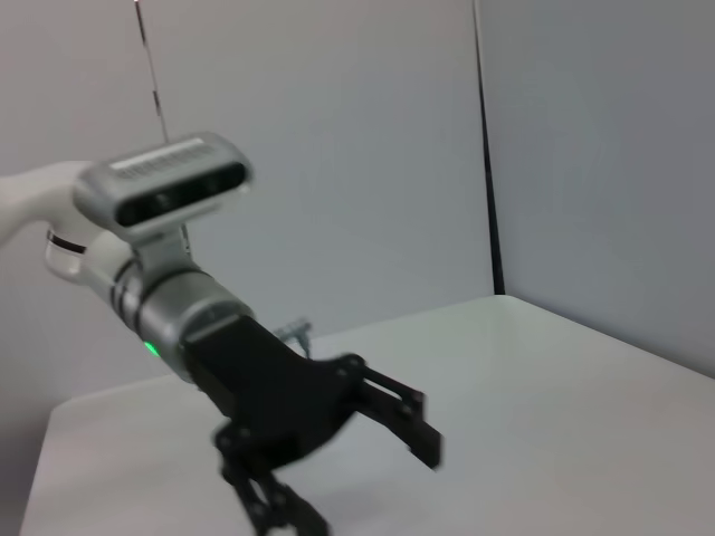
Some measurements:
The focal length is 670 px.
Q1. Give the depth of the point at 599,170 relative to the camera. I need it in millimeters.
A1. The depth is 724 millimeters.

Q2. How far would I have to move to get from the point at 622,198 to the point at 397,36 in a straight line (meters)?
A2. They're about 0.331 meters apart.

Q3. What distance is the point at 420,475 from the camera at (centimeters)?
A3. It's 53.1 centimeters away.

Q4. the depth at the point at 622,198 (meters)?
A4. Its depth is about 0.699 meters.

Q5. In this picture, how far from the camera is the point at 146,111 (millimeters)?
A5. Depth: 736 millimeters.

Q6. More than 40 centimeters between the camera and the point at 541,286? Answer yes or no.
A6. yes

